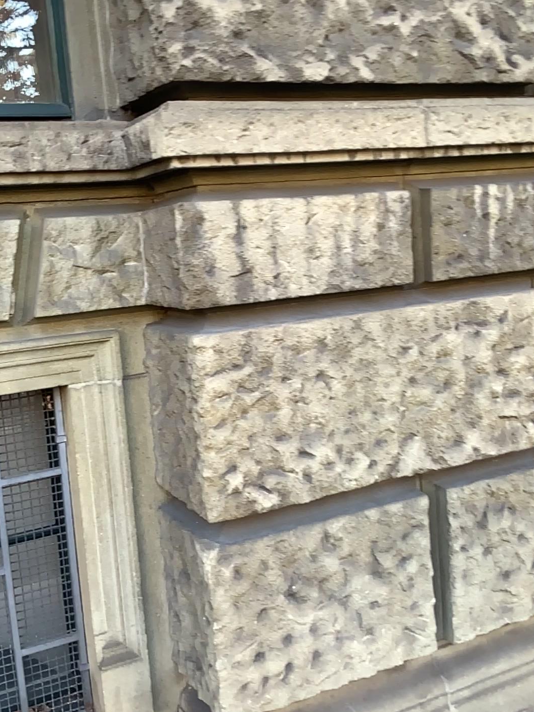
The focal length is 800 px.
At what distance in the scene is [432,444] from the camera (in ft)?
7.18

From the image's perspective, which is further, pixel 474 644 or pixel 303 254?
pixel 474 644

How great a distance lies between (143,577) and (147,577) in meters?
0.01

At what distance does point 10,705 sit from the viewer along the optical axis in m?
2.26

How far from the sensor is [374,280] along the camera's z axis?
2.06m

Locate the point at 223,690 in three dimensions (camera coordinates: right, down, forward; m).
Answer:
(-0.11, 0.82, 2.00)

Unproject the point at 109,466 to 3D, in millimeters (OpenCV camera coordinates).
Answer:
(-422, 297, 2170)

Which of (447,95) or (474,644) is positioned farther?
(474,644)

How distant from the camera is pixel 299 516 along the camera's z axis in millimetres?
2092

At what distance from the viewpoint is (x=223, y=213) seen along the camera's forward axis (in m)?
1.87

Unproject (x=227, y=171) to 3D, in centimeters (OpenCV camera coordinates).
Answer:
(-10, -45, 196)

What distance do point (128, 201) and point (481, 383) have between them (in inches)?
42.3

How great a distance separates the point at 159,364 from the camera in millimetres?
2054

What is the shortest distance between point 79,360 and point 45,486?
41cm

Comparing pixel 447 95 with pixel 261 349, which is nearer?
pixel 261 349

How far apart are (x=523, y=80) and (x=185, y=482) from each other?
1.41 m

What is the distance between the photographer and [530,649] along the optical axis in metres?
2.45

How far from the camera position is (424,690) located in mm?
2286

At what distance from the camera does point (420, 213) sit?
2.09 meters

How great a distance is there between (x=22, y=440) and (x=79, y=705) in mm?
786

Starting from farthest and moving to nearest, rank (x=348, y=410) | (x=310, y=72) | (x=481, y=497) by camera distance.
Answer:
(x=481, y=497), (x=348, y=410), (x=310, y=72)

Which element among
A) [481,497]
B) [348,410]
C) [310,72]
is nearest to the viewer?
[310,72]

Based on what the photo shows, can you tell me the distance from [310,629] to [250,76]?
1371 millimetres
